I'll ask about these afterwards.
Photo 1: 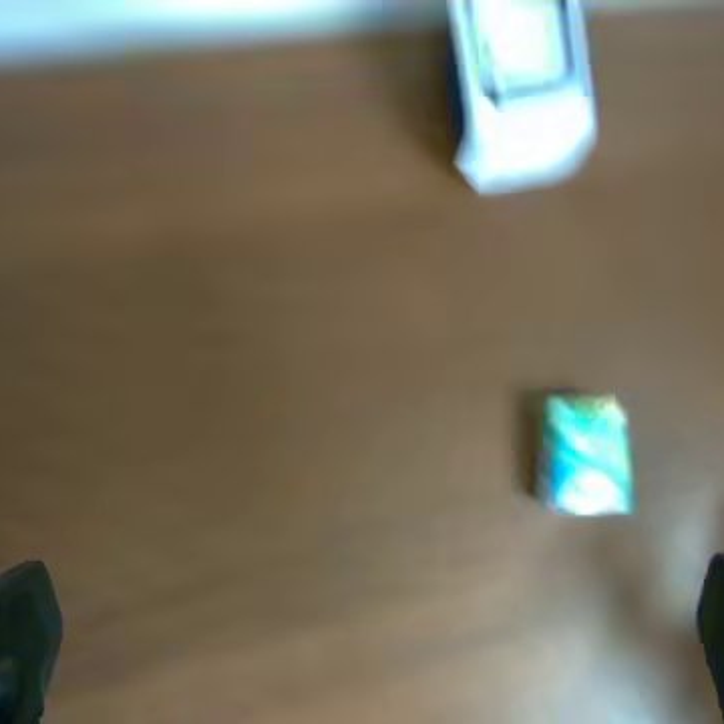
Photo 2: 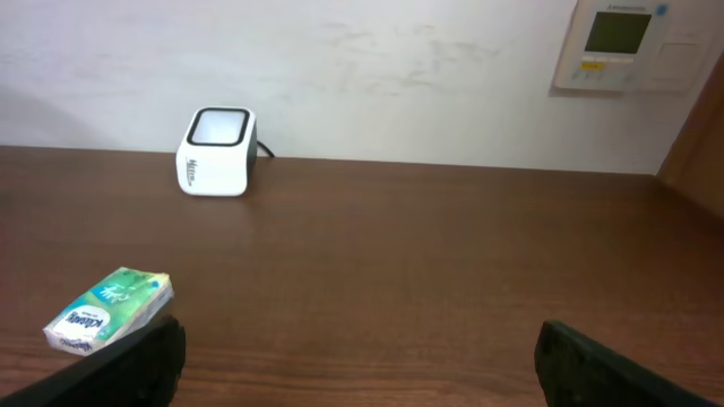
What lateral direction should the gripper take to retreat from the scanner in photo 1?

Left.

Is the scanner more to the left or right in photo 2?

Left.

